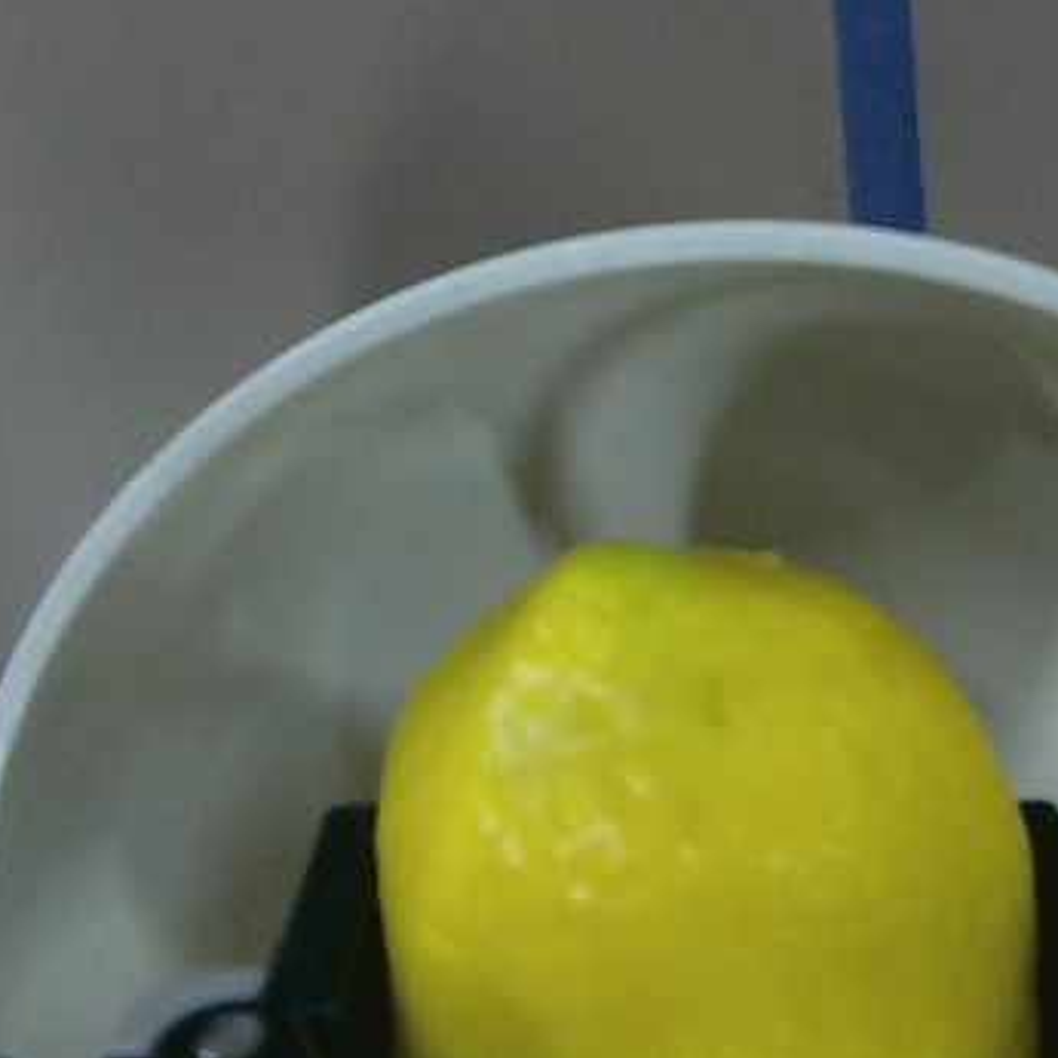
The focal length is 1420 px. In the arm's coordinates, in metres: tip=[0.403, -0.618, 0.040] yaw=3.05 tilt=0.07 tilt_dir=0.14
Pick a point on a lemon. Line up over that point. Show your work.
Lemon: pixel (703, 841)
Spot straight below the gripper: (688, 876)
Offset right in the image ≈ 0.002 m
Offset up in the image ≈ 0.015 m
Image right, in the arm's axes = (cos(yaw), sin(yaw)) = (cos(3.05), sin(3.05)) = (-0.996, 0.091)
Image up, in the arm's axes = (-sin(yaw), cos(yaw)) = (-0.091, -0.996)
Move = offset right · image right + offset up · image up = 0.002 · (-0.996, 0.091) + 0.015 · (-0.091, -0.996) = (-0.003, -0.015) m
Goal = tip + move = (0.403, -0.618) + (-0.003, -0.015) = (0.400, -0.633) m
Length of the move = √((-0.003)² + (-0.015)²) = 0.015 m
Lined up before the move (within 0.02 m)? 0.015 < 0.02, so yes
